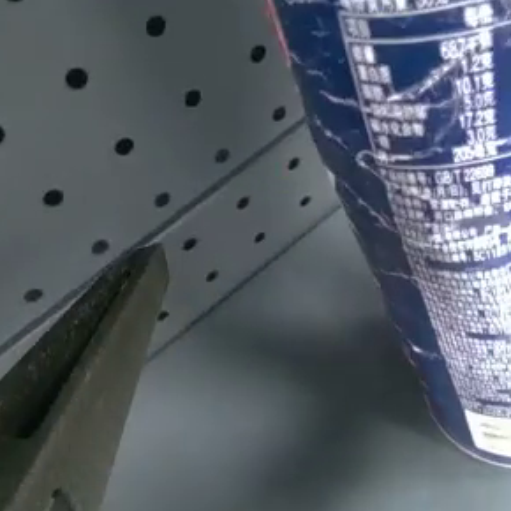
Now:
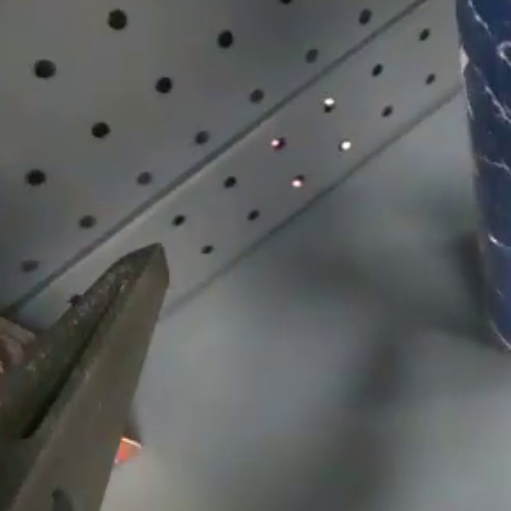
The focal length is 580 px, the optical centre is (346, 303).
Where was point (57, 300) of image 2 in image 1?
out of view
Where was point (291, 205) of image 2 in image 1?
[204, 301]
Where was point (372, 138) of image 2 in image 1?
[289, 228]
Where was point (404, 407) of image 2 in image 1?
out of view
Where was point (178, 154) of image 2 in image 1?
[73, 266]
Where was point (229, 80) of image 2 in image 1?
[130, 187]
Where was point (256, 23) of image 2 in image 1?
[157, 132]
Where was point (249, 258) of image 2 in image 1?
[158, 359]
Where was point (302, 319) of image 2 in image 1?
[218, 429]
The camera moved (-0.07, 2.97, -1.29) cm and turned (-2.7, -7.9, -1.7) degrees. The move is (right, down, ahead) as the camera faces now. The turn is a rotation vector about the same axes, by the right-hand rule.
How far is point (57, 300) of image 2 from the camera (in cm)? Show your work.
Match in image 1: out of view, so can't triangulate
Depth by eye ≈ 21.3 cm
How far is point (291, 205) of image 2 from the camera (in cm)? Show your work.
Match in image 1: (204, 301)
Lens distortion: small
With the camera's turn undone = (204, 301) rotated by (2.7, 7.9, 1.7) degrees = (287, 271)
Parallax in y = 271 − 205 = 66 px
Pixels from centre = 271 − 303 = -32 px
Depth = (focal length × move down − pixels from centre × move ahead) ÷ parallax = (580 × 2.97 − (-32) × (-1.29)) ÷ 66 = (1722.6 − 41.28) ÷ 66 = 1681.32 ÷ 66 = 25.5 cm
